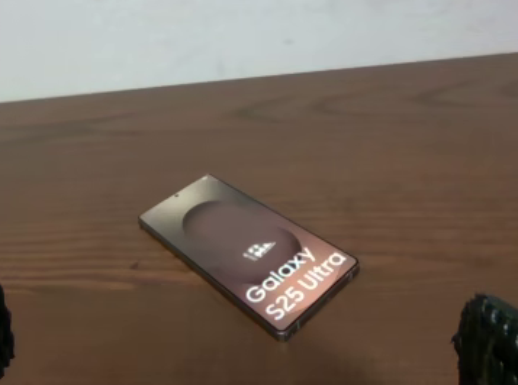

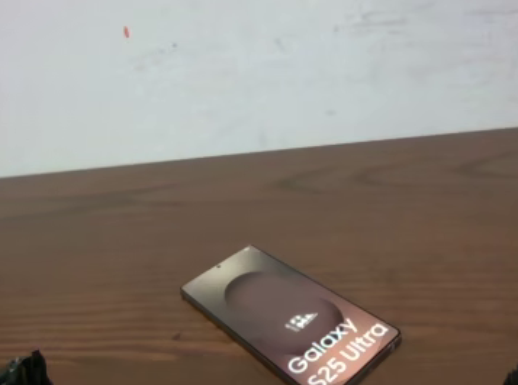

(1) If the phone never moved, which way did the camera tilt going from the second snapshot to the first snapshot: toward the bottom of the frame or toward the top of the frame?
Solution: toward the bottom of the frame
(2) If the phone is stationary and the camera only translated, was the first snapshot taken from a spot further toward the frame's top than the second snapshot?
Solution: no
